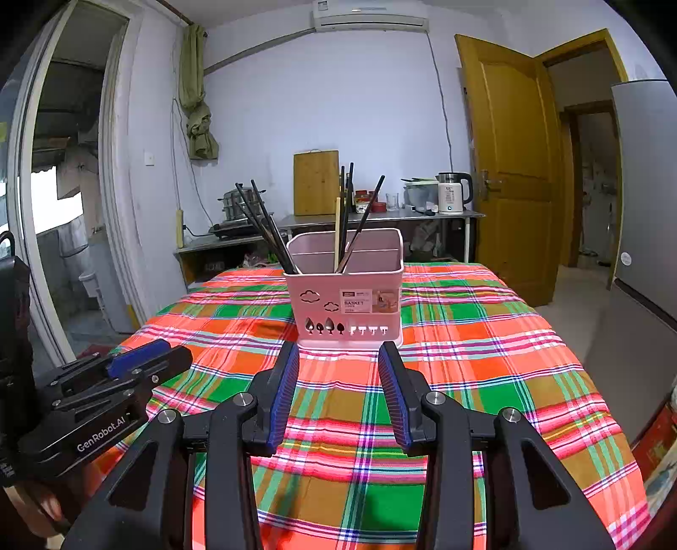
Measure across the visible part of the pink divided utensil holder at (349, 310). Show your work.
True span ~ 13.8 cm
Edge pixels: (288, 290), (401, 288)
Span in pixels = sqrt((401 - 288)**2 + (290 - 288)**2) = 113 px
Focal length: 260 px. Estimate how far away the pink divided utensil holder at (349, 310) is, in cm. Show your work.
Distance = focal length * true span / span in pixels = 260 * 13.8 / 113 = 31.8 cm
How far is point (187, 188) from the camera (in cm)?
146.1
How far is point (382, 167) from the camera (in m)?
1.647
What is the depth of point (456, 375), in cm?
26.1
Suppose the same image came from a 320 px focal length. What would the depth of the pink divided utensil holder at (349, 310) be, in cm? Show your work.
Distance = focal length * true span / span in pixels = 320 * 13.8 / 113 = 39.1 cm
